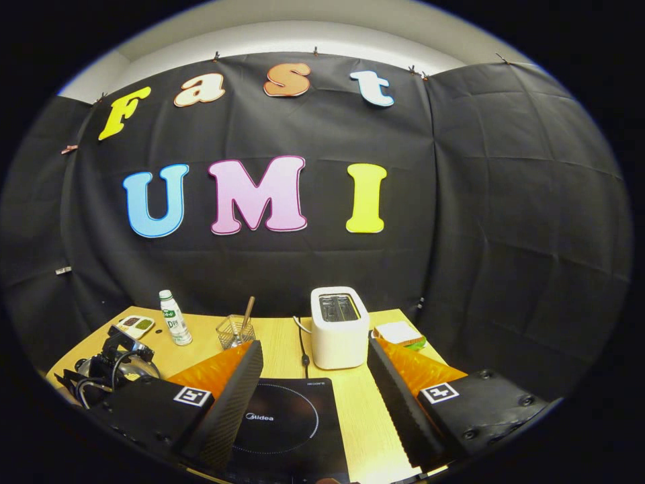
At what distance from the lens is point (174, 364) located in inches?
15.63

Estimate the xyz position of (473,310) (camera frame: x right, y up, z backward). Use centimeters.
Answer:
(64.7, -32.4, -70.3)

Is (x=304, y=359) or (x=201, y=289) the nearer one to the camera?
(x=304, y=359)

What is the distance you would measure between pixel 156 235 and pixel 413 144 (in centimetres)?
122.6

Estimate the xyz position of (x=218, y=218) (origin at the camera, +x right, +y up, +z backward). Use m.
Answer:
(-0.401, 0.108, -0.762)

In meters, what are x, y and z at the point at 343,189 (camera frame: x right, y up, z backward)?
(0.085, 0.238, -0.830)

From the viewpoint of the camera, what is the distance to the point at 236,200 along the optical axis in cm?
76.7

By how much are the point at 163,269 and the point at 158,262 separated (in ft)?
0.137

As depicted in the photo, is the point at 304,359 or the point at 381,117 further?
the point at 381,117

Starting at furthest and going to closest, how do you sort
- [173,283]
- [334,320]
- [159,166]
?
[173,283], [159,166], [334,320]

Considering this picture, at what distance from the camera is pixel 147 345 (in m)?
0.451

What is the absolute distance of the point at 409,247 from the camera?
910 mm

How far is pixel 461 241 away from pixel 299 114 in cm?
92.0

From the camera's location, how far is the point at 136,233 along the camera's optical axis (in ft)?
2.187

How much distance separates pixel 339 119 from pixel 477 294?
3.353ft

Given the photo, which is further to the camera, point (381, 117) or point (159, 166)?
point (381, 117)

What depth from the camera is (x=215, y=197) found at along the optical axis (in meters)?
0.755

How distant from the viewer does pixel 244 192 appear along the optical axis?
0.769 meters

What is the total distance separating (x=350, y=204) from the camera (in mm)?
843

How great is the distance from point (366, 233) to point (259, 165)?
532mm

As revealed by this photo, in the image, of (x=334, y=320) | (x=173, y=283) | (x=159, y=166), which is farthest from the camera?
(x=173, y=283)

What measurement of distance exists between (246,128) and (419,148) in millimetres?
780

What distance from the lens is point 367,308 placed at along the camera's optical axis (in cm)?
92.6
